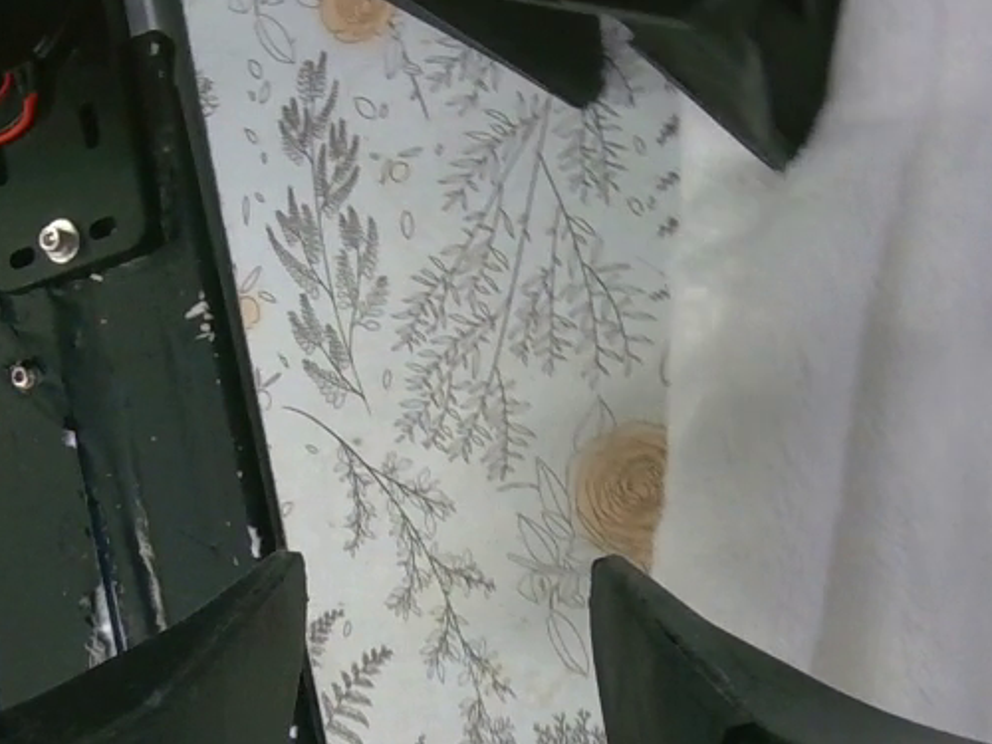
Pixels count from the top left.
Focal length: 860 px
[request] Does the white towel near 977,479 lie closer than 29 cm to the tips of the claw? Yes or no?
[reply] Yes.
